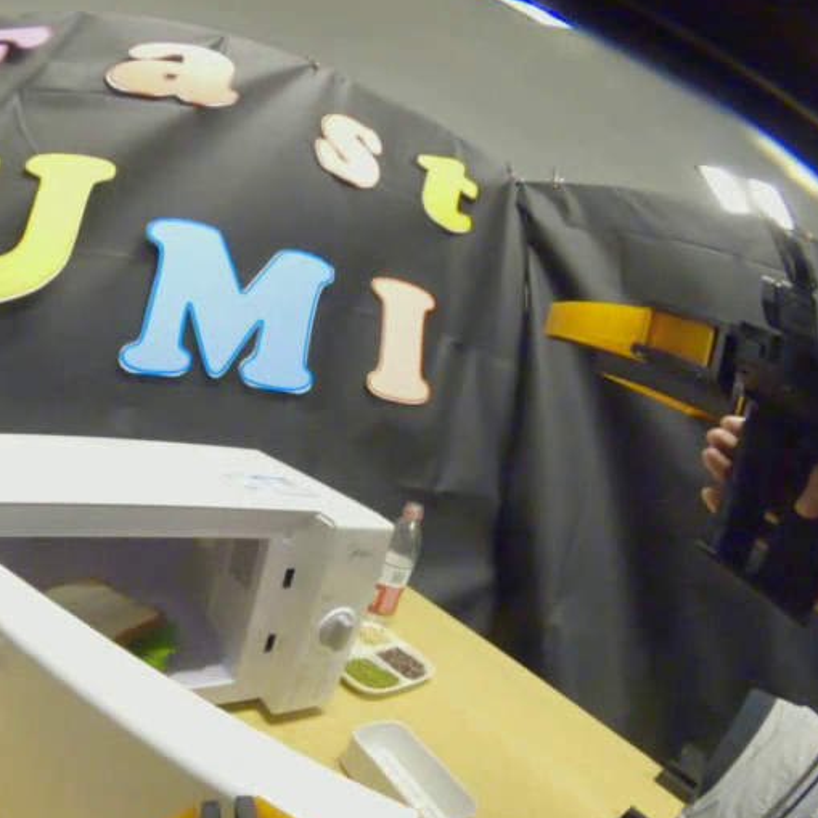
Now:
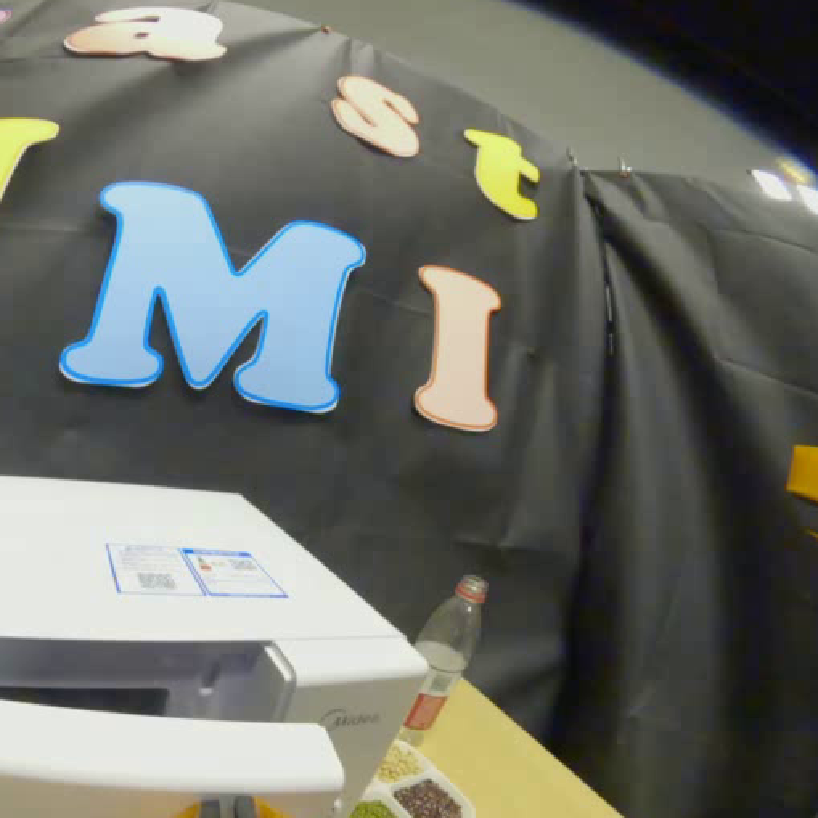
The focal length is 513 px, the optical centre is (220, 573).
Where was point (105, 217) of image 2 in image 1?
[150, 247]
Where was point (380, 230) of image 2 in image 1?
[345, 251]
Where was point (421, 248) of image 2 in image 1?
[375, 263]
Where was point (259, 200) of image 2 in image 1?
[259, 229]
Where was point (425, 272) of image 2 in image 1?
[376, 283]
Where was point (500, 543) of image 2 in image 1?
[436, 488]
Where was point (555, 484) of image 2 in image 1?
[477, 443]
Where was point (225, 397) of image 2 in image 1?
[233, 383]
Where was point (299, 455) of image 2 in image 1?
[284, 424]
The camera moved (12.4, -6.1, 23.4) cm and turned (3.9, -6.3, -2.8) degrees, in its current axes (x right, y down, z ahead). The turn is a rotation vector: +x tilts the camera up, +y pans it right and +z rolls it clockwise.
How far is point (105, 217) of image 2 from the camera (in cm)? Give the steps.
Match in image 1: (150, 247)
Lens distortion: too large to triangulate
Depth by eye ≈ 45.4 cm
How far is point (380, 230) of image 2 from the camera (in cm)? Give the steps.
Match in image 1: (345, 251)
Lens distortion: too large to triangulate
Depth by eye ≈ 55.6 cm
